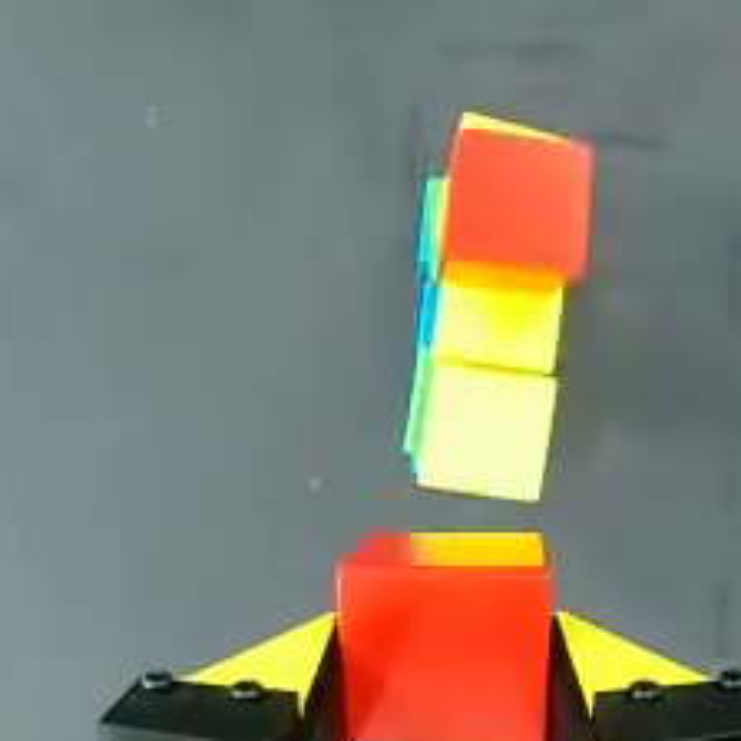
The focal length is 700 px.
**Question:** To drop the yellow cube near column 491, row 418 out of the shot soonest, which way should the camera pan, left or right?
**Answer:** left

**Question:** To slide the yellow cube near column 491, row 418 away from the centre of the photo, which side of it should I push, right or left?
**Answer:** left

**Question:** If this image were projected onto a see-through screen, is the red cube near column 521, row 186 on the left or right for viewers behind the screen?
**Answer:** left

